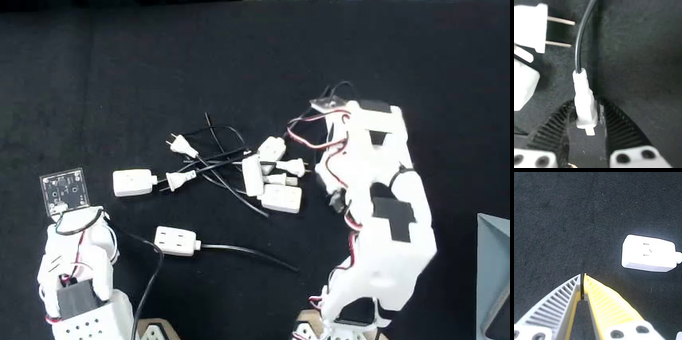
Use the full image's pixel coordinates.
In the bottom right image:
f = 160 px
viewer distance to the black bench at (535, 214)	20 centimeters
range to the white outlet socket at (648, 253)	15 centimeters
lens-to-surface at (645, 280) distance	16 centimeters
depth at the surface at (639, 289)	16 centimeters
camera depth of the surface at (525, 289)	16 centimeters
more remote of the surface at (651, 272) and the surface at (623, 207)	the surface at (623, 207)
